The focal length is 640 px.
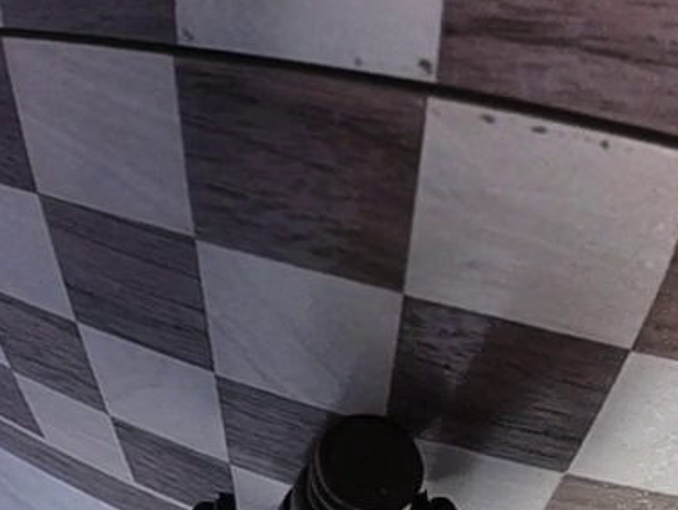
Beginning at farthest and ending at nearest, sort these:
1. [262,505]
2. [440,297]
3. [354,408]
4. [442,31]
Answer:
[262,505], [354,408], [440,297], [442,31]

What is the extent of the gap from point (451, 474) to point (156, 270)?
60 millimetres

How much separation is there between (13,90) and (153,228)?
31 millimetres

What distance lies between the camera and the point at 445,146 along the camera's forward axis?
0.221 ft

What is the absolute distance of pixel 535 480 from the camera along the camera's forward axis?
0.319ft

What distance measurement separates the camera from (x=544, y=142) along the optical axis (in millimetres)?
63

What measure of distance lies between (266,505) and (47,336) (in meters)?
0.060

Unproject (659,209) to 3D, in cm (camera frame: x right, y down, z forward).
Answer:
(3.5, -0.5, 6.3)

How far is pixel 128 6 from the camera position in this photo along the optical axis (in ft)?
0.228

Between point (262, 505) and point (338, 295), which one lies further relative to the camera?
point (262, 505)

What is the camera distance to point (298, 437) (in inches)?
4.38

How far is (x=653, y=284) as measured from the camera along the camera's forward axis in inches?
2.69

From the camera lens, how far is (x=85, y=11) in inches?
2.83

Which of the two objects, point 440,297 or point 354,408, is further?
point 354,408

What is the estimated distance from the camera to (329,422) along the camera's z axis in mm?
105

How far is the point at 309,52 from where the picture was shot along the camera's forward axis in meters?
0.066

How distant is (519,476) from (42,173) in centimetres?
9.2

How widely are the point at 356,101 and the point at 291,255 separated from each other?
0.025 meters

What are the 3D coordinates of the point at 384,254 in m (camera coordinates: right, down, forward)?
(0.006, 0.000, 0.079)

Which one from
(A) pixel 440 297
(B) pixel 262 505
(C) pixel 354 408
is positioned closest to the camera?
(A) pixel 440 297

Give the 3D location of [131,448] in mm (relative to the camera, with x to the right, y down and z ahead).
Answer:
(-48, 46, 140)

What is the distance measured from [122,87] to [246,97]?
0.061ft
